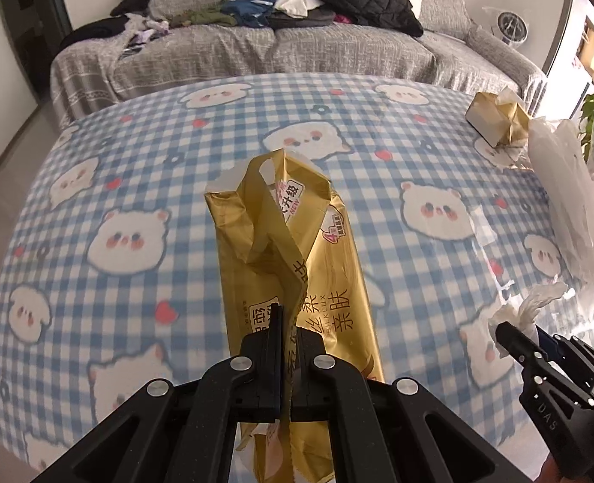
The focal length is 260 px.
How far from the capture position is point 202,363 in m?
0.180

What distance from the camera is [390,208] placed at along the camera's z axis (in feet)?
0.869

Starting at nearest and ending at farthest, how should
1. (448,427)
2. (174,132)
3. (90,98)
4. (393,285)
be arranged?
(448,427)
(393,285)
(174,132)
(90,98)

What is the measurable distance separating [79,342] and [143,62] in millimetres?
948

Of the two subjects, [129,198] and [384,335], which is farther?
[129,198]

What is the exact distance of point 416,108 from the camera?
0.382 meters

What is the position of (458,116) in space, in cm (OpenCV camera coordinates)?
(31.1, -23.8, 39.3)

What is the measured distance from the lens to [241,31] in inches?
27.85

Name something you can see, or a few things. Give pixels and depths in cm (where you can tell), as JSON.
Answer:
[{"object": "counter", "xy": [111, 174], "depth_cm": 27.7}, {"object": "gold wrapper", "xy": [295, 243]}]

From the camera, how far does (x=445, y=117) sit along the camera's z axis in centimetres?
38.1

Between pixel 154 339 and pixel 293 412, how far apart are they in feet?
0.565

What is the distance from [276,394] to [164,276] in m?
0.186

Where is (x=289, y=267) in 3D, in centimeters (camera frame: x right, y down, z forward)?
(-0.3, 1.0, 10.3)

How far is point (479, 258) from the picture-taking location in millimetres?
241

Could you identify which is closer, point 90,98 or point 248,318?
point 248,318

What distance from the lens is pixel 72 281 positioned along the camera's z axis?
0.202 m

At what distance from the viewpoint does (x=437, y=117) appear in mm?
378

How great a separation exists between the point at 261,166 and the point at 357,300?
0.090m
